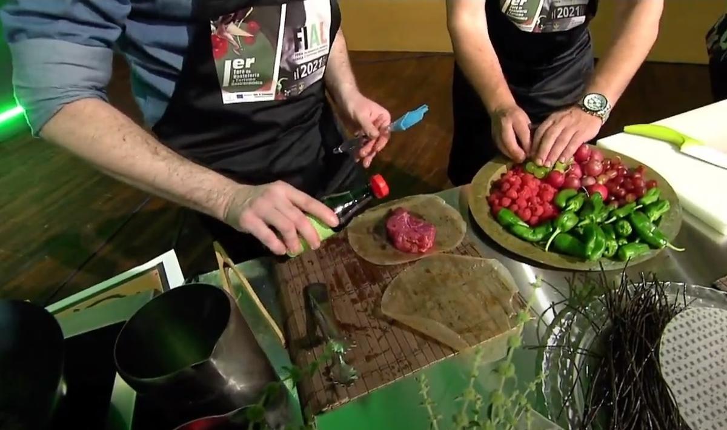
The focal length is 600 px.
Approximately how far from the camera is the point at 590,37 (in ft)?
5.03

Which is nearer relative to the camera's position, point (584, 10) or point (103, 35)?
point (103, 35)

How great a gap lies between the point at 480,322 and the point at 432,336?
0.07m

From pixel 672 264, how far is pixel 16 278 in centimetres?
221

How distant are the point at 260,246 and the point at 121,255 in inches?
52.6

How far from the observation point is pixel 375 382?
0.77 m

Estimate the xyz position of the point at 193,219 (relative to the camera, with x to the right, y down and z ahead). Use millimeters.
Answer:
(-700, 20, 2463)

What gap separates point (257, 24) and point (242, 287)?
1.49ft

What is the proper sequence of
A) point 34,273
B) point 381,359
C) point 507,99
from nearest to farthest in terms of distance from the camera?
point 381,359 → point 507,99 → point 34,273

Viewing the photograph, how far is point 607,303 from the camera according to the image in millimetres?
794

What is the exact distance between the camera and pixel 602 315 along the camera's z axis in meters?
0.81

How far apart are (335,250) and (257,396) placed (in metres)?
0.40

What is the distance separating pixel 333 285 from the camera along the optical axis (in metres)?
0.92

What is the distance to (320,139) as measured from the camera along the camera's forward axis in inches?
51.7

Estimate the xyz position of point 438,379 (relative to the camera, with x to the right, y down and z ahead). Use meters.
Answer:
(0.10, 0.21, 0.77)

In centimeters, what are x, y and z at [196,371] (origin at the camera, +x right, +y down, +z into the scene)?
(-15, 14, 54)

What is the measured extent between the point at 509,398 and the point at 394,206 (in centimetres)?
57

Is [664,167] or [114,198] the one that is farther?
[114,198]

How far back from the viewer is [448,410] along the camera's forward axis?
702 millimetres

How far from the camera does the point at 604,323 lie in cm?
78

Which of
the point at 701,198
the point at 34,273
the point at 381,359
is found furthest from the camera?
the point at 34,273

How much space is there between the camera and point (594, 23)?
3018 mm

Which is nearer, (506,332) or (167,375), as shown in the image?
(167,375)
